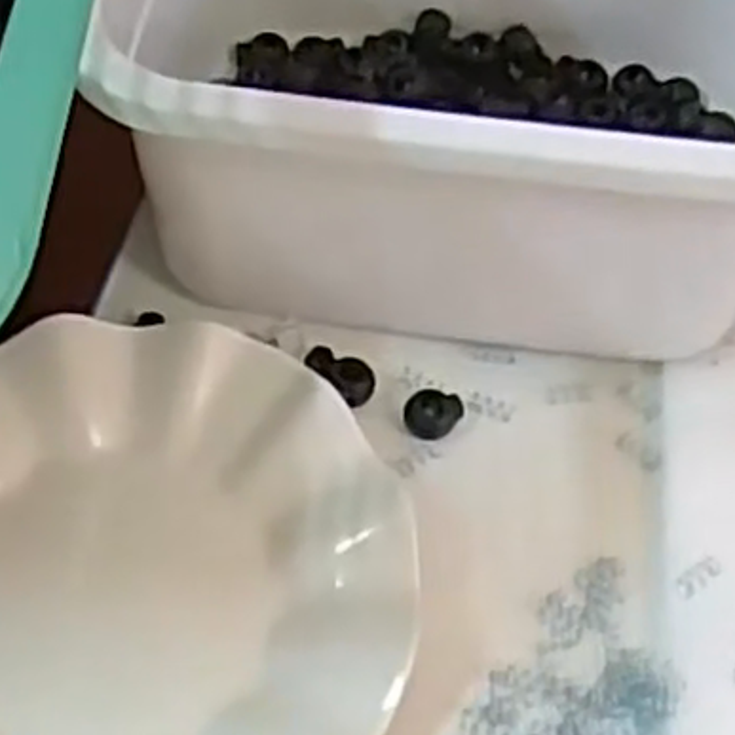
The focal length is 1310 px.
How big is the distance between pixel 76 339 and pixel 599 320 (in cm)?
18.0

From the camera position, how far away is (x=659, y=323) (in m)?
0.46

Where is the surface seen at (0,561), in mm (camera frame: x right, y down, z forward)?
(-114, 60, 403)

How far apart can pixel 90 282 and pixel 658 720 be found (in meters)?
0.25

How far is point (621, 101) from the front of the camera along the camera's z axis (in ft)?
1.75

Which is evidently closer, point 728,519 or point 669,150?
point 669,150

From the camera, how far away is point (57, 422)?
16.77 inches

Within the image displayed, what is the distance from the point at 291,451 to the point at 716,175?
15.7cm

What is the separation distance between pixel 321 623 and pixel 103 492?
8.4 centimetres

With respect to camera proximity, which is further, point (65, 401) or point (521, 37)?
point (521, 37)

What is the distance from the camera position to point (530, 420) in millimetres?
461

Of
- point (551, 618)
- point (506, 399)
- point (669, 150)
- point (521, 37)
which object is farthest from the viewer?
point (521, 37)

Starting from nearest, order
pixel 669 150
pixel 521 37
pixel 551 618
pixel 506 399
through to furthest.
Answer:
pixel 669 150, pixel 551 618, pixel 506 399, pixel 521 37

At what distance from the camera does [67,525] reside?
1.353ft

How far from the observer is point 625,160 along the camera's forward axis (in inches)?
14.67

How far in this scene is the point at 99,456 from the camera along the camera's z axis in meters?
0.42

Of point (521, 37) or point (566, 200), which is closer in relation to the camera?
point (566, 200)

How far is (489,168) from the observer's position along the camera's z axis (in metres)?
0.37

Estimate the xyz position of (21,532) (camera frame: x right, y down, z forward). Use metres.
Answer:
(-0.109, 0.052, 0.409)

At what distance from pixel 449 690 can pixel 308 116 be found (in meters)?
0.18

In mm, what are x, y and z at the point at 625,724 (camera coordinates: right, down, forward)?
(77, 107, 394)

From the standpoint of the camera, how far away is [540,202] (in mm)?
397

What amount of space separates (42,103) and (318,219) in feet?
0.58
